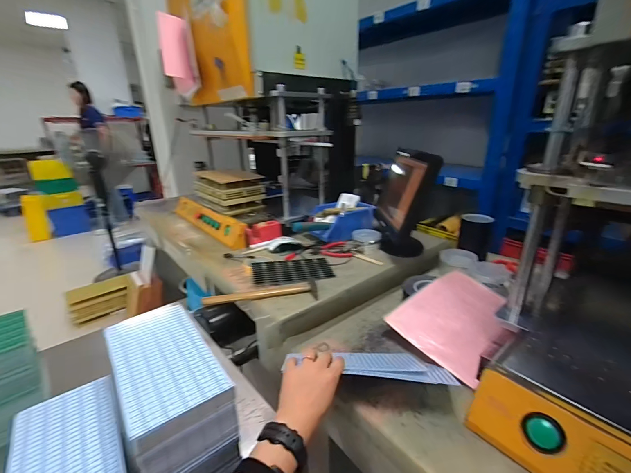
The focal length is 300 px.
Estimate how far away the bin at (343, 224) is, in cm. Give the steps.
Endpoints: (311, 213), (374, 211)
Physical size ≈ 24.1 cm
Size in pixels = sqrt((374 - 311)^2 + (213 - 211)^2) = 63 px
Distance from the camera = focal length * physical size / size in pixels = 300 * 24.1 / 63 = 114.8 cm
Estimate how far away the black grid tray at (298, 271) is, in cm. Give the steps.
Endpoints: (251, 274), (332, 268)
Physical size ≈ 24.6 cm
Size in pixels = sqrt((332 - 251)^2 + (274 - 268)^2) = 81 px
Distance from the camera = focal length * physical size / size in pixels = 300 * 24.6 / 81 = 91.1 cm
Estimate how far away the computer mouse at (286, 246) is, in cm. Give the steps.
Endpoints: (267, 249), (303, 244)
Physical size ≈ 13.0 cm
Size in pixels = sqrt((303 - 267)^2 + (249 - 244)^2) = 36 px
Distance from the camera = focal length * physical size / size in pixels = 300 * 13.0 / 36 = 108.3 cm
